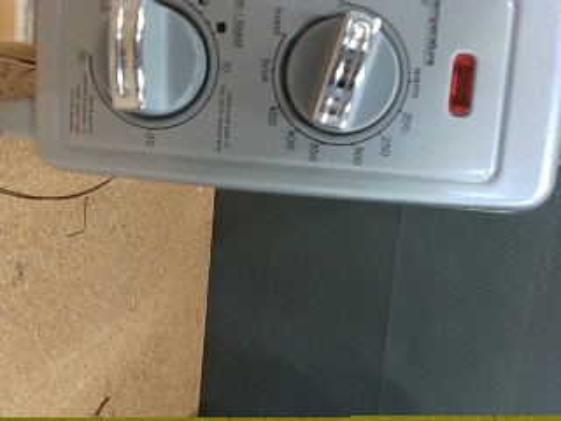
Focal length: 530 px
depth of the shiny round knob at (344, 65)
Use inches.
5.9in.
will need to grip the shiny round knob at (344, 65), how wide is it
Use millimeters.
35mm.
